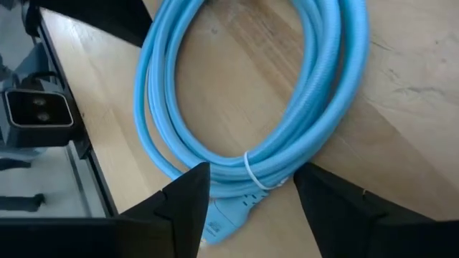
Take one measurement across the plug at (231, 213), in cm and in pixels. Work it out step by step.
Actual span ≈ 1.8 cm
Edge pixels: (220, 198), (241, 226)
Apparent span = √((241 - 220)² + (226 - 198)²) = 35 px
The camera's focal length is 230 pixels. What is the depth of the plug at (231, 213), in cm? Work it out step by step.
Depth = focal length · actual span / apparent span = 230 · 1.8 / 35 = 11.8 cm
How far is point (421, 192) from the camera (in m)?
0.085
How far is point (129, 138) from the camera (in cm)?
18.0
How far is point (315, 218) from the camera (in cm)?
8.8
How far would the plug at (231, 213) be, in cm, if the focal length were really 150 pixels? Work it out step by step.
Depth = focal length · actual span / apparent span = 150 · 1.8 / 35 = 7.7 cm
